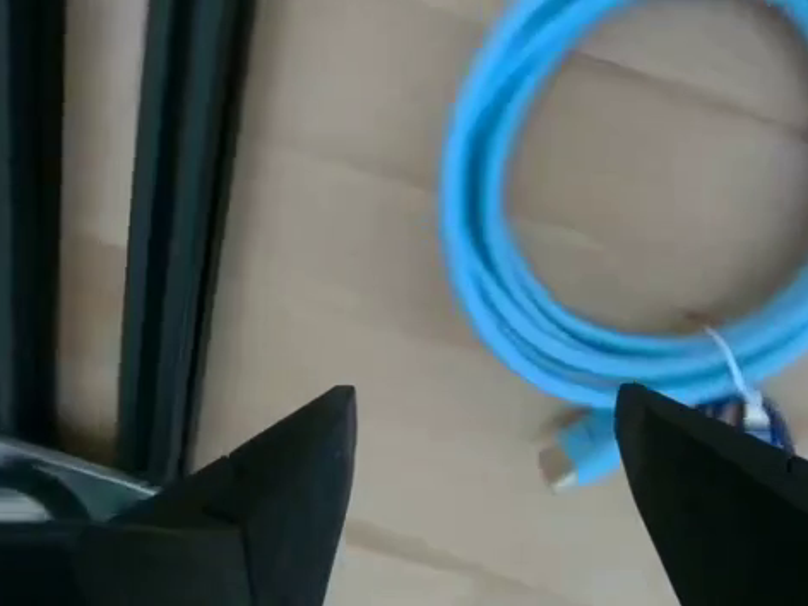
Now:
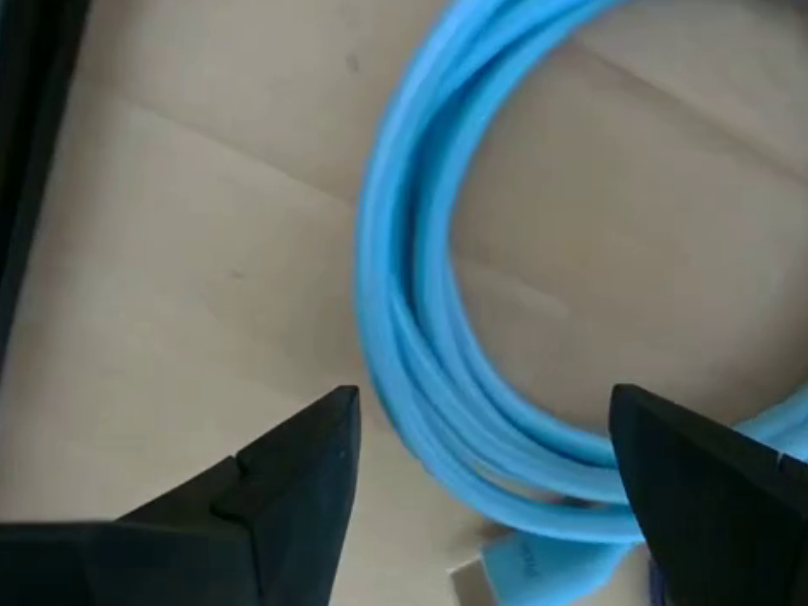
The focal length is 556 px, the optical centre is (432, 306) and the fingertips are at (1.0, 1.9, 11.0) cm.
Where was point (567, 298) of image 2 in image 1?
[597, 233]
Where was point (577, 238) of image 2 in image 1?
[600, 189]
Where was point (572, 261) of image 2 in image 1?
[598, 206]
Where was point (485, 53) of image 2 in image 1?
[513, 67]
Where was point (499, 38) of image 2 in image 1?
[522, 54]
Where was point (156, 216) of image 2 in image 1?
[301, 222]
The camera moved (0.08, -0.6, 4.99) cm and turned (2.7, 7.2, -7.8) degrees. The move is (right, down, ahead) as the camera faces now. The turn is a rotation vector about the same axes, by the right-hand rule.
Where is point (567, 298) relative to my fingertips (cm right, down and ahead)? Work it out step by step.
In image 1: (597, 233)
Lens distortion: small
With the camera's turn undone = (597, 233) rotated by (-2.7, -7.2, 7.8) degrees = (529, 279)
Disparity in x = 529 − 567 = -38 px
Pixels from centre = 529 − 432 = 97 px
Depth = (focal length × move right − pixels from centre × move ahead) ÷ disparity = (556 × 0.08 − 97 × 4.99) ÷ (-38) = (44.48 − 484.03) ÷ (-38) = -439.55 ÷ (-38) = 11.6 cm
Right of the camera = (x − centre x) × depth ÷ focal length = (567 − 432) × 11.6 ÷ 556 = 2.8 cm
Down from the camera = (y − centre y) × depth ÷ focal length = (298 − 306) × 11.6 ÷ 556 = -0.2 cm
From the fingertips = (right, down, depth) − fingertips = (2.8, -0.2, 11.6) − (1.0, 1.9, 11.0) = (1.8, -2.1, 0.6) cm
Between the fingers? maybe
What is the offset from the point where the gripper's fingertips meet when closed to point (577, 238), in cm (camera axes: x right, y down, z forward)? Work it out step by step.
In image 1: (600, 189)
Lens distortion: small
With the camera's turn undone = (600, 189) rotated by (-2.7, -7.2, 7.8) degrees = (537, 237)
Disparity in x = 537 − 577 = -40 px
Pixels from centre = 537 − 432 = 105 px
Depth = (focal length × move right − pixels from centre × move ahead) ÷ disparity = (556 × 0.08 − 105 × 4.99) ÷ (-40) = (44.48 − 523.95) ÷ (-40) = -479.47 ÷ (-40) = 12.0 cm
Right of the camera = (x − centre x) × depth ÷ focal length = (577 − 432) × 12.0 ÷ 556 = 3.1 cm
Down from the camera = (y − centre y) × depth ÷ focal length = (238 − 306) × 12.0 ÷ 556 = -1.5 cm
From the fingertips = (right, down, depth) − fingertips = (3.1, -1.5, 12.0) − (1.0, 1.9, 11.0) = (2.1, -3.4, 1.0) cm
Between the fingers? no
